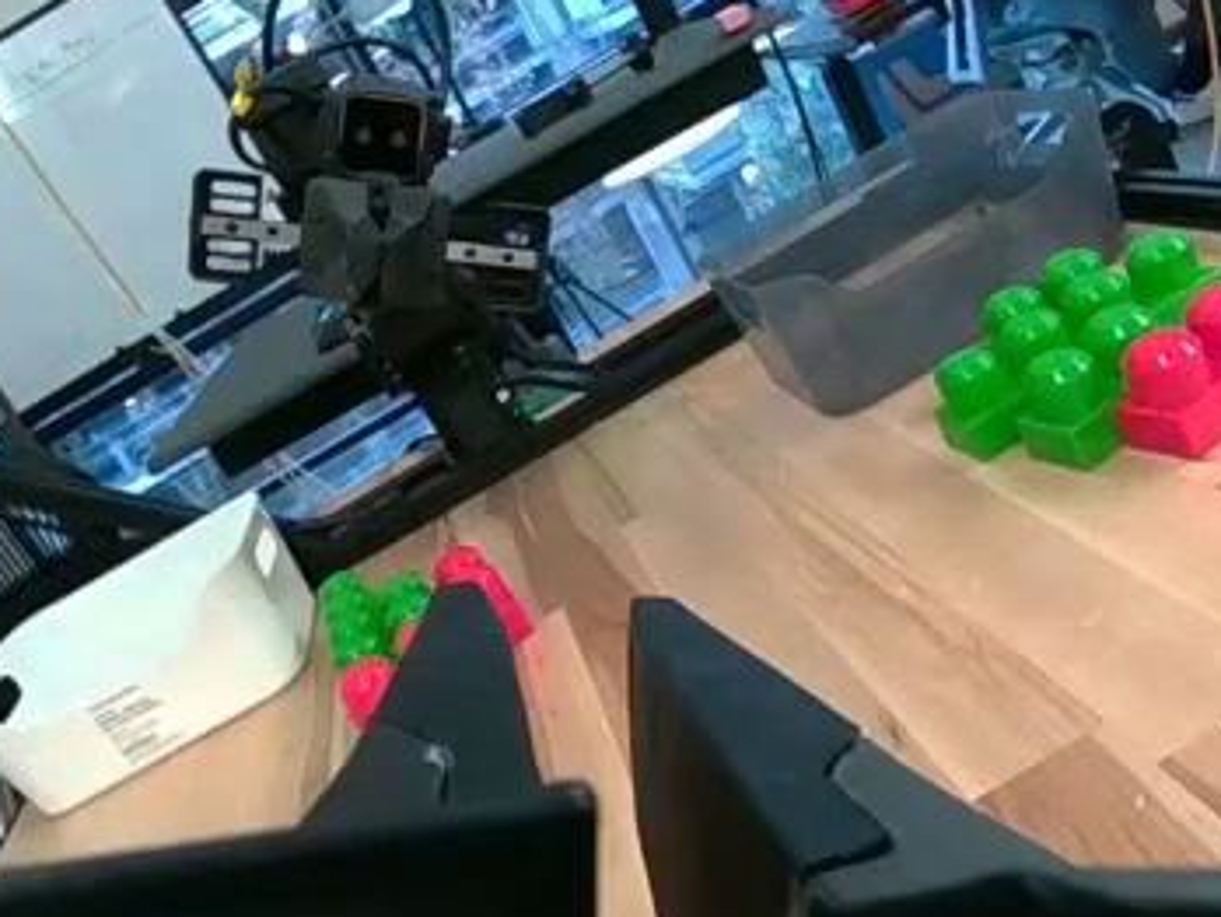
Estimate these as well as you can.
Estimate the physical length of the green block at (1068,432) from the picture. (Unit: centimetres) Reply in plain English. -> My estimate is 4 cm.
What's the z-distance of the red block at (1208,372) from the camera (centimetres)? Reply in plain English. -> Roughly 40 cm.
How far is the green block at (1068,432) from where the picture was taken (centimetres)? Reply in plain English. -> 43 cm from the camera.
